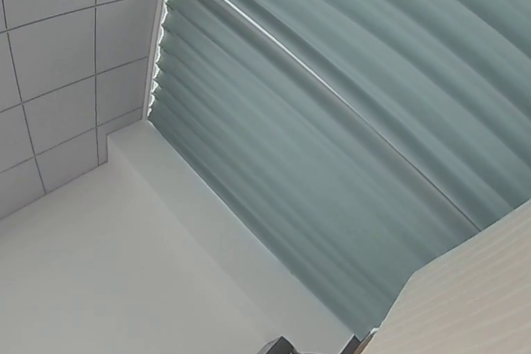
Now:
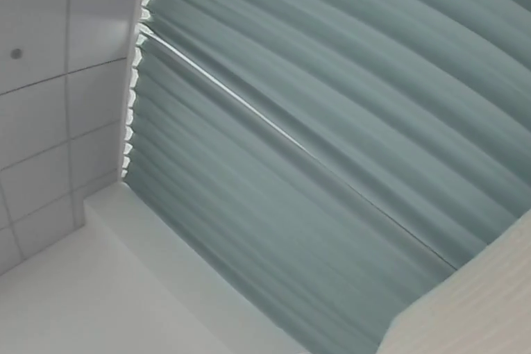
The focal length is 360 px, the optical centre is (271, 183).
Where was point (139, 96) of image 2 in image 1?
[169, 32]
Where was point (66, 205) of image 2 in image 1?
[90, 140]
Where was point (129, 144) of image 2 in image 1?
[156, 82]
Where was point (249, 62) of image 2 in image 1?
[285, 1]
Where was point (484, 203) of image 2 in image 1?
[515, 165]
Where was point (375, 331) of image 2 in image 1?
[391, 287]
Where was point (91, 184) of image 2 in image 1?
[116, 120]
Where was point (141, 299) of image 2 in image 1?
[159, 237]
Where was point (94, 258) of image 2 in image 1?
[115, 195]
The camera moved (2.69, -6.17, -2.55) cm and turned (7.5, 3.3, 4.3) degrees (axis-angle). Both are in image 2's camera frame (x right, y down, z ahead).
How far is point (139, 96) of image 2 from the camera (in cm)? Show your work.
In image 1: (169, 32)
Lens distortion: too large to triangulate
Estimated depth ≈ 274.6 cm
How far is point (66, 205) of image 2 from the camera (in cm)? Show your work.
In image 1: (90, 140)
Lens distortion: too large to triangulate
Estimated depth ≈ 301.9 cm
